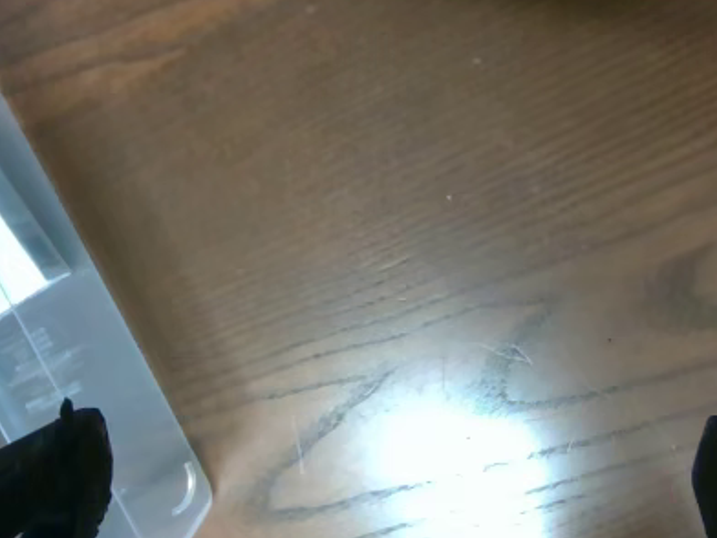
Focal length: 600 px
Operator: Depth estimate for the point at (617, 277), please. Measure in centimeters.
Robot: Estimated at 27 cm.
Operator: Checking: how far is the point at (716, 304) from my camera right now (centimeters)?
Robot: About 26 cm.
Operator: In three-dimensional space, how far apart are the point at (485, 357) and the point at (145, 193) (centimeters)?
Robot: Best guess: 19 cm.
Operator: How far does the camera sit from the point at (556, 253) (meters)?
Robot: About 0.27 m from the camera.
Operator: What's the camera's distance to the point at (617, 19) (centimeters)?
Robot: 25 cm from the camera.
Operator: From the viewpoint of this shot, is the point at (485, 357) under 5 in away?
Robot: No
